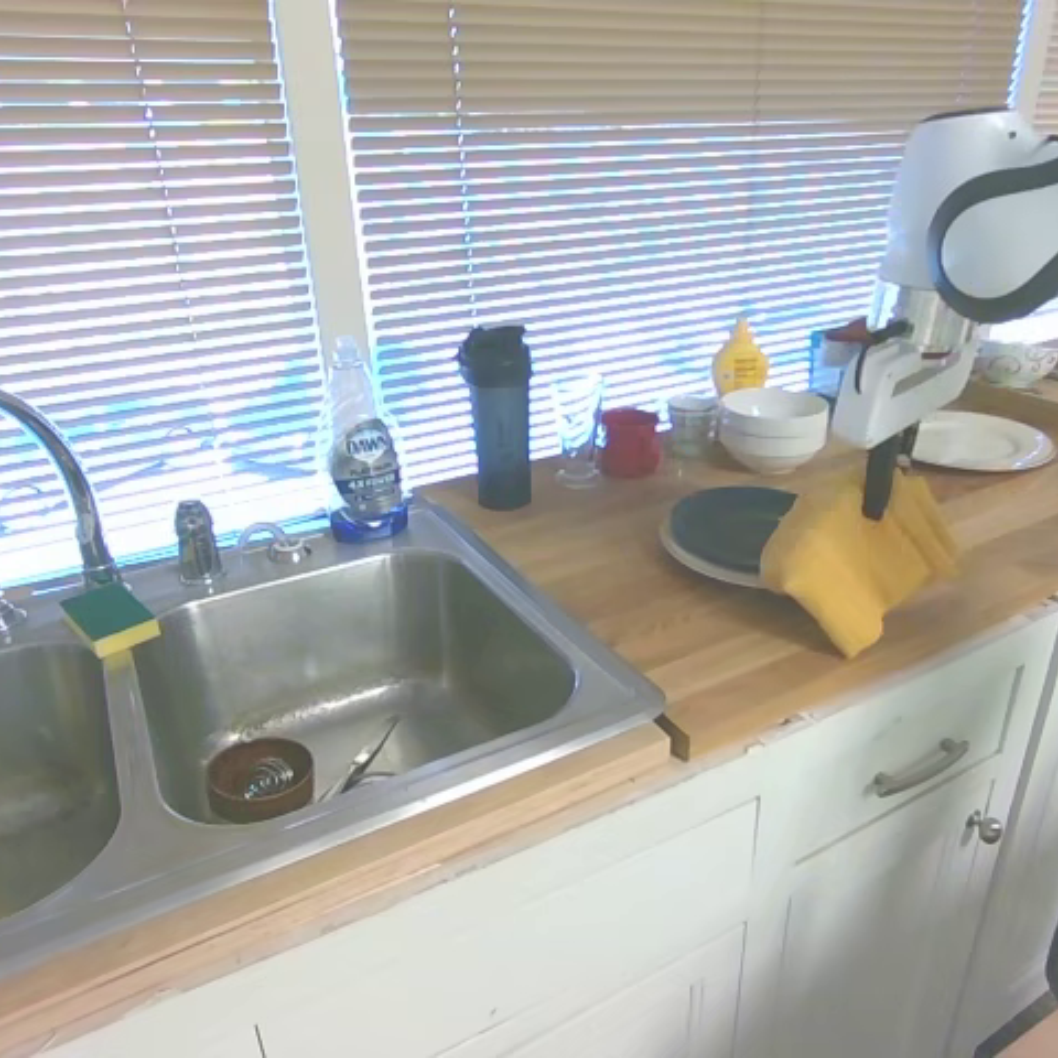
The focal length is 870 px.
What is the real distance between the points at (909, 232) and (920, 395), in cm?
14.7
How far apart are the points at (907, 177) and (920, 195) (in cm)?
2.0
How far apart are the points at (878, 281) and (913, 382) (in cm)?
9.2
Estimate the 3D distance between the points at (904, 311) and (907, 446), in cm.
14.3
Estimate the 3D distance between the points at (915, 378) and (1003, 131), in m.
0.20
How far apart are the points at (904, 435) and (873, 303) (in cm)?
12.8
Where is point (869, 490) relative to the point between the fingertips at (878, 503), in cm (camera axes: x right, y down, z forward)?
-1.2, -1.2, -1.0
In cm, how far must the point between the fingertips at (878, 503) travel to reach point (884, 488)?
2.8
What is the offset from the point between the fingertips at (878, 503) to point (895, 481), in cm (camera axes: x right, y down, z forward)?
1.0, -2.0, -1.8
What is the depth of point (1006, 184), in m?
0.57
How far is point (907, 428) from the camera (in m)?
0.80
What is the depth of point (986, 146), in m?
0.66
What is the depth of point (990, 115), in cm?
65.0
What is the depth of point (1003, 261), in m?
0.58
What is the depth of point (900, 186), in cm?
70.0
